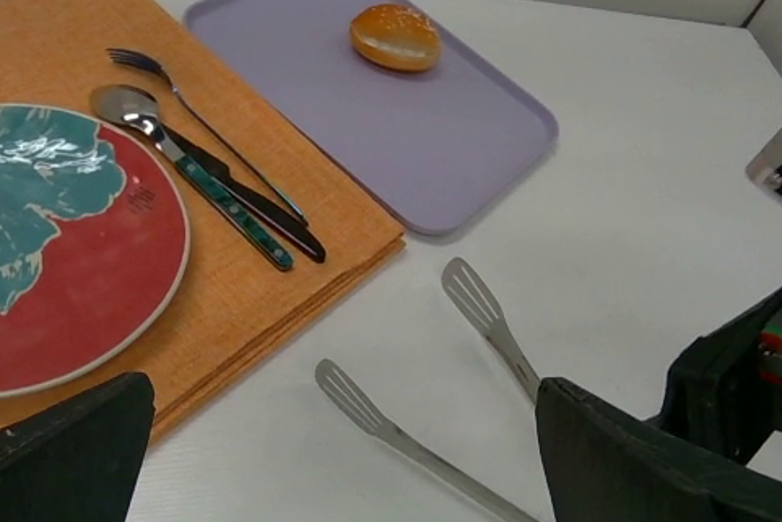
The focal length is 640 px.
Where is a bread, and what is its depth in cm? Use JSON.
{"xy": [394, 36], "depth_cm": 55.9}
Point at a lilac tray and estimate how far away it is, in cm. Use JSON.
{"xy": [433, 142], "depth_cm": 55.0}
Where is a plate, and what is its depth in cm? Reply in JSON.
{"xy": [21, 233], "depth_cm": 39.0}
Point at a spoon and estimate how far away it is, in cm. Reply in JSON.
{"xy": [122, 106], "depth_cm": 46.6}
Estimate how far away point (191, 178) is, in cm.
45.0
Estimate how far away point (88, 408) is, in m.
0.120
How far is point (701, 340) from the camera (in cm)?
22.3
